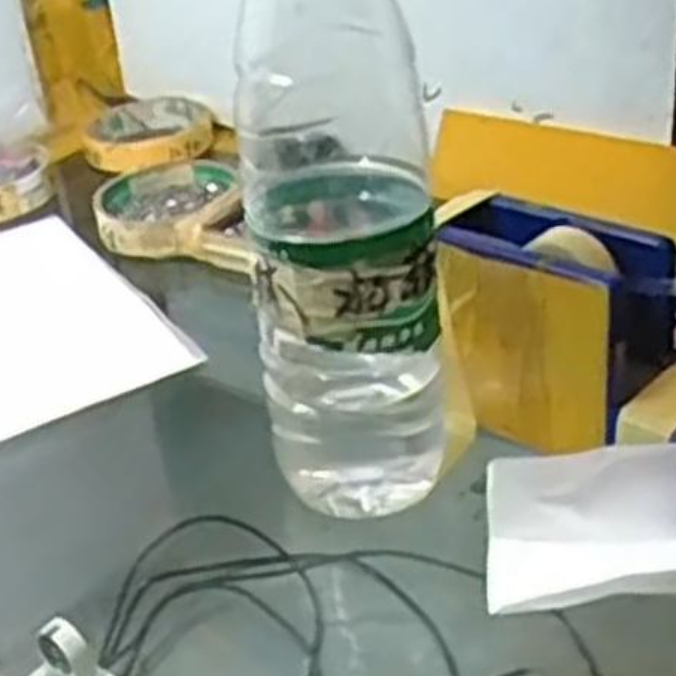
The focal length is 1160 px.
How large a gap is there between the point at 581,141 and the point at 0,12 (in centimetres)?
40.1

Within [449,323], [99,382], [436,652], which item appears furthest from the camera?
[436,652]

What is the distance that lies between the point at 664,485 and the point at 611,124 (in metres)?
0.288

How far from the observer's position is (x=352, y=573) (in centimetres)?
64.6

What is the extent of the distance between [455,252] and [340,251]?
7.9 cm

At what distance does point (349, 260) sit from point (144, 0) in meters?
0.512

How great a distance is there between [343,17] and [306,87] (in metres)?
0.034

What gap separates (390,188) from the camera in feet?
1.357

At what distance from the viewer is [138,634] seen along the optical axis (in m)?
0.611

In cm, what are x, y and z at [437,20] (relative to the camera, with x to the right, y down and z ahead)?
(5.5, -17.6, 64.2)

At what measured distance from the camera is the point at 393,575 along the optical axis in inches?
25.04

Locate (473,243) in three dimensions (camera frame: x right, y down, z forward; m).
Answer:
(0.050, -0.035, 0.430)

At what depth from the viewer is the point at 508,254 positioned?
0.420 metres

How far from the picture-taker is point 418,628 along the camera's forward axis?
0.606 m

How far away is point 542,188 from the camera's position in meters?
0.641

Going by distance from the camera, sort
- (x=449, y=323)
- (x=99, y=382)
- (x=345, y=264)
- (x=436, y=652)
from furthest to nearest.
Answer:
(x=436, y=652)
(x=99, y=382)
(x=449, y=323)
(x=345, y=264)

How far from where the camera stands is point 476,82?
65.5cm

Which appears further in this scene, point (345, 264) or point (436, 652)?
point (436, 652)

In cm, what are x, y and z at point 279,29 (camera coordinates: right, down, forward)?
(-2.0, -10.5, 39.4)

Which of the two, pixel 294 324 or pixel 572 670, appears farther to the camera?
pixel 572 670

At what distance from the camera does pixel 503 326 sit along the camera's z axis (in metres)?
0.437

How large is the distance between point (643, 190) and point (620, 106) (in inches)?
1.79

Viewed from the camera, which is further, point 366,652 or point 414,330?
point 366,652
